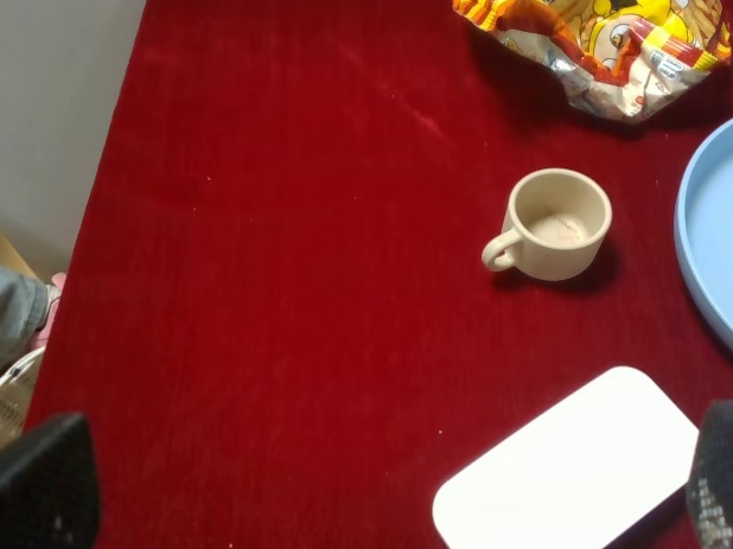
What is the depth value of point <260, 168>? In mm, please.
466 mm.
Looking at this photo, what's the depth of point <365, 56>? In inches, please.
20.9 in.
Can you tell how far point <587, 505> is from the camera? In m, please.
0.325 m.
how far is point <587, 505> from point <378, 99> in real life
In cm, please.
30.2 cm.
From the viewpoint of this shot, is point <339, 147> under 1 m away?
Yes.
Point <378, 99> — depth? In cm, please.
50.3 cm.
